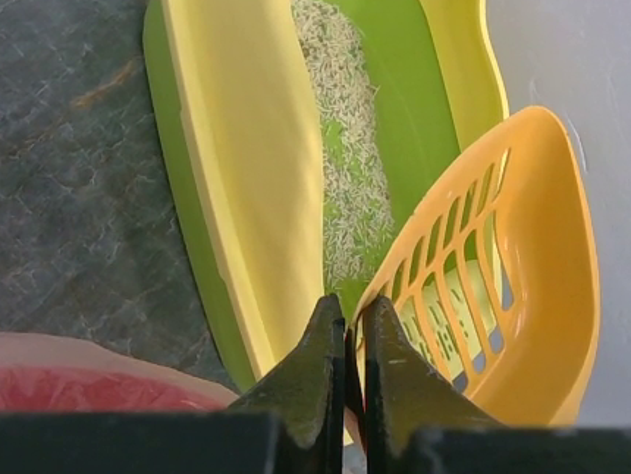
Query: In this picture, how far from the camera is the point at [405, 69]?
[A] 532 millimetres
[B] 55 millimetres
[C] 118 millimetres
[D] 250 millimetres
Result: A
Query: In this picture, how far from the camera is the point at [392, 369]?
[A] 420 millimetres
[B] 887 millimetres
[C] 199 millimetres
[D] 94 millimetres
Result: D
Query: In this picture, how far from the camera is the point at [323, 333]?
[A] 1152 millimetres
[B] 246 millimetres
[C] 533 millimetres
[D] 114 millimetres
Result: D
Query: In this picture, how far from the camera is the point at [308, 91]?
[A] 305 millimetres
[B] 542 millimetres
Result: A
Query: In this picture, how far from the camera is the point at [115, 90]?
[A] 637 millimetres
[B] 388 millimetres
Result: B
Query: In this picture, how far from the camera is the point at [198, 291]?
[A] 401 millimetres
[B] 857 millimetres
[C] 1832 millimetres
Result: A
